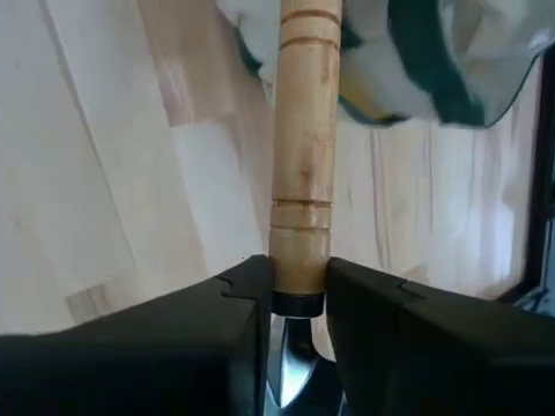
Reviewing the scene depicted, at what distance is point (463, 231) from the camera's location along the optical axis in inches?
15.95

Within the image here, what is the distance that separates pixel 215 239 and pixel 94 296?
8.3 centimetres

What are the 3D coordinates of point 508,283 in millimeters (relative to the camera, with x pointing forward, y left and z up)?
(480, -289, -95)

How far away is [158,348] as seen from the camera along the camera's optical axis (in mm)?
34

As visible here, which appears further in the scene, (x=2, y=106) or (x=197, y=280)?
(x=197, y=280)

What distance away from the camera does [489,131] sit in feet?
1.267

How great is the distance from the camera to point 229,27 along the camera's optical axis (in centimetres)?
22.9

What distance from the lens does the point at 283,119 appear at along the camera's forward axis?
100 millimetres

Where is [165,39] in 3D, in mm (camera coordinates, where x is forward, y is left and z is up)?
(211, 64, 96)

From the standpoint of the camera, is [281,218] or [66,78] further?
[66,78]

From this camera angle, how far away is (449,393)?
48 millimetres

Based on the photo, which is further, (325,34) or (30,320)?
(30,320)

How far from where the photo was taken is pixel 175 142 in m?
0.228

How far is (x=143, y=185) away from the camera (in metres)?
0.224

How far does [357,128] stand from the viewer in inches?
11.74

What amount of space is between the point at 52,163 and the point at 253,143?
4.78 inches

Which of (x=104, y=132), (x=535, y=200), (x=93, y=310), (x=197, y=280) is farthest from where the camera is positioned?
(x=535, y=200)

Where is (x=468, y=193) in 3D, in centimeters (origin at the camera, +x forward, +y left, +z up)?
(39.3, -19.6, 1.5)

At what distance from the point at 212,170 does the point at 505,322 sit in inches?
8.32

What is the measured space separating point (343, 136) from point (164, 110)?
138mm

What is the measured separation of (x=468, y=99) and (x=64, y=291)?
0.228m

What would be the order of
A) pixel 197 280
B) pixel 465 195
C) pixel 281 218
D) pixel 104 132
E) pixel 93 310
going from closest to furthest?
1. pixel 281 218
2. pixel 104 132
3. pixel 93 310
4. pixel 197 280
5. pixel 465 195

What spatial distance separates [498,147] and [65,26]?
1.320 feet
